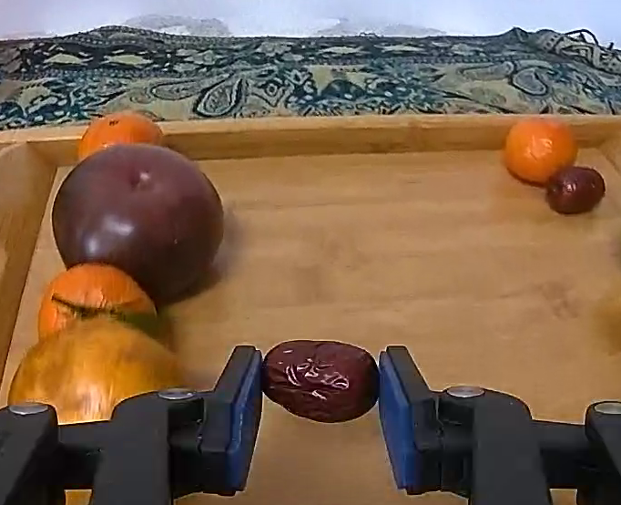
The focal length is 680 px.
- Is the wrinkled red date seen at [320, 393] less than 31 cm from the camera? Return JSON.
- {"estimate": true}
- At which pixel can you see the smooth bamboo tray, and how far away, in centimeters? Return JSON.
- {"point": [419, 263], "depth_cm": 27.9}
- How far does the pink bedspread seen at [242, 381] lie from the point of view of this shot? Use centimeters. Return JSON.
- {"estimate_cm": null}
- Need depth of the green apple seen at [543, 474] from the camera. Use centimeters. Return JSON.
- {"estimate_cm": null}
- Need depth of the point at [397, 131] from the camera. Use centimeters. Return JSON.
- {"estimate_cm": 34.1}
